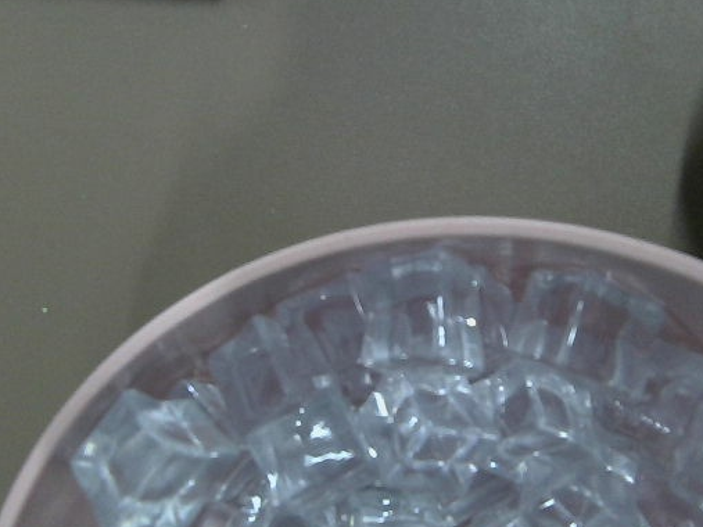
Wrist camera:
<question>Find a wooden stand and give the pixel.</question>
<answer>The camera can't see the wooden stand from here.</answer>
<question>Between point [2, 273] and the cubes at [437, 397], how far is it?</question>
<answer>As the crow flies, the cubes at [437, 397] to point [2, 273] is 0.170 meters.</answer>
